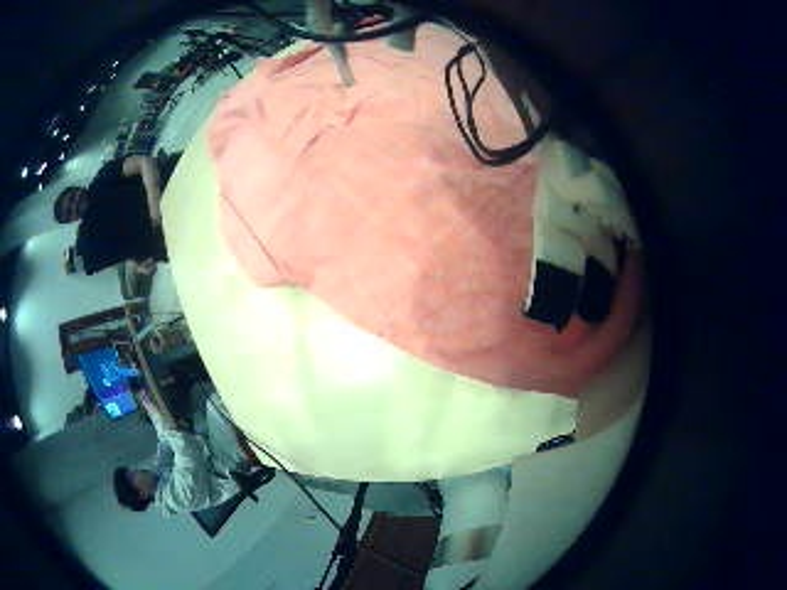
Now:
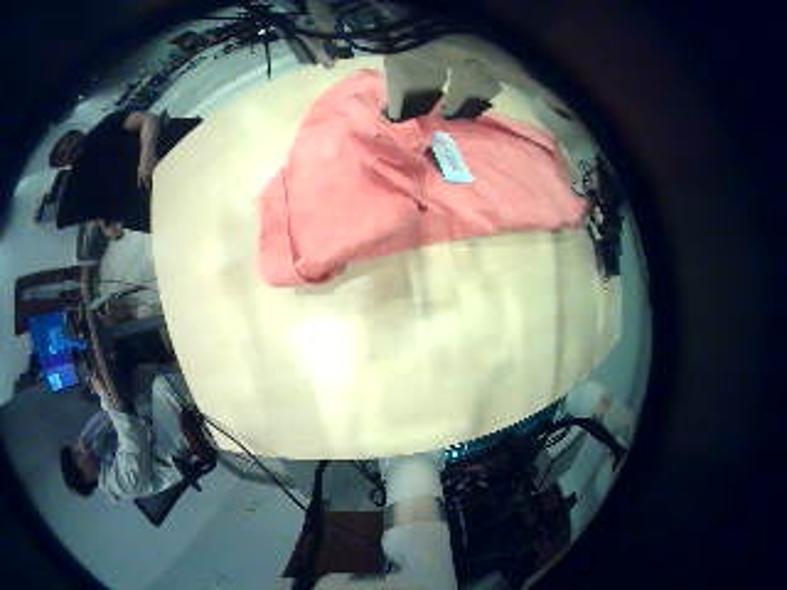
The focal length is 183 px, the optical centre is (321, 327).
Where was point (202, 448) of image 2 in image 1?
[256, 462]
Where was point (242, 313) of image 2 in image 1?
[255, 321]
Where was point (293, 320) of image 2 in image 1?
[306, 320]
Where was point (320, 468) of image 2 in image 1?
[361, 489]
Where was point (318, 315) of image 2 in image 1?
[333, 308]
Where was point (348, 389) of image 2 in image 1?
[387, 399]
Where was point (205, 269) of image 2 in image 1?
[215, 283]
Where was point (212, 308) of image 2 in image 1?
[229, 321]
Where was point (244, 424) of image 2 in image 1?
[280, 440]
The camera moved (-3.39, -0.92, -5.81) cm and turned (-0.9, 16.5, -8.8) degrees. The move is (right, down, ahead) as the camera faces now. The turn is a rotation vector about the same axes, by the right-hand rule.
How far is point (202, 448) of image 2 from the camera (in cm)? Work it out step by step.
Match in image 1: (256, 462)
Lens distortion: too large to triangulate
Depth ~ 87.3 cm
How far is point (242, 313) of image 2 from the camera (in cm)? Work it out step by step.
Match in image 1: (255, 321)
Lens distortion: small
Corrected for the turn = (255, 321) rotated by (0.9, -16.5, 8.8) degrees = (189, 301)
Shift in x = 189 - 242 = -53 px
Pixels from centre = 189 - 321 = -132 px
Depth = (focal length * move right - pixels from centre * move ahead) / shift = (183 * (-3.39) - (-132) * (-5.81)) / (-53) = (-620.37 - 766.92) / (-53) = -1387.29 / (-53) = 26.2 cm
